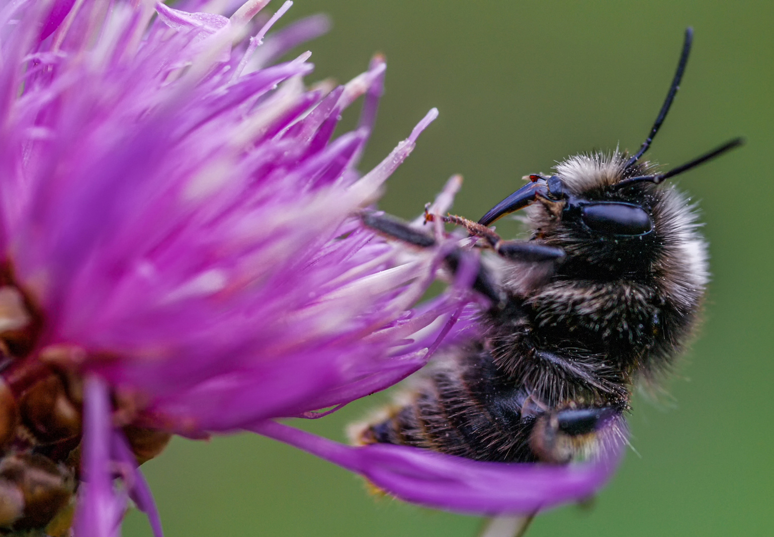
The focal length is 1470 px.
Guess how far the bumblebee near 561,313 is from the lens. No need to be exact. Around 2 in.
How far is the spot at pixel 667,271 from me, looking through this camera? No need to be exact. Around 2 in.
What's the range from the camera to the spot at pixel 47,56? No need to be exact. Around 2 in.
